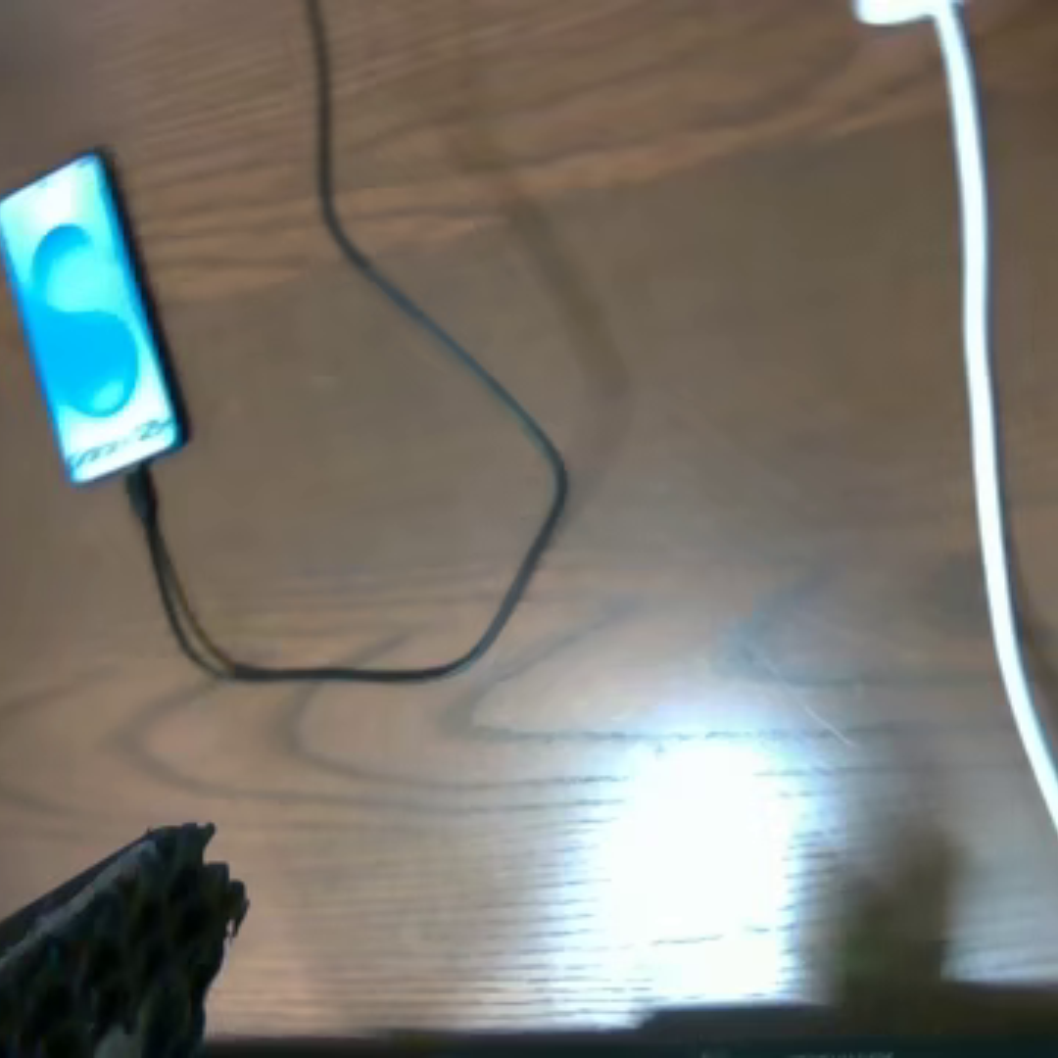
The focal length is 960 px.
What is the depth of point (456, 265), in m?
0.442
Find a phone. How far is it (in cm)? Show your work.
Location: (92, 336)
Opposite edges: (45, 178), (129, 466)
Size in the image = √((129 − 45)² + (466 − 178)²) = 300 px
Real size ≈ 15.4 cm
Distance = focal length × real size / size in the image = 960 × 15.4 / 300 = 49.3 cm
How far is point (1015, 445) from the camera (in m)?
0.387
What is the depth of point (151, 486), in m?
0.489
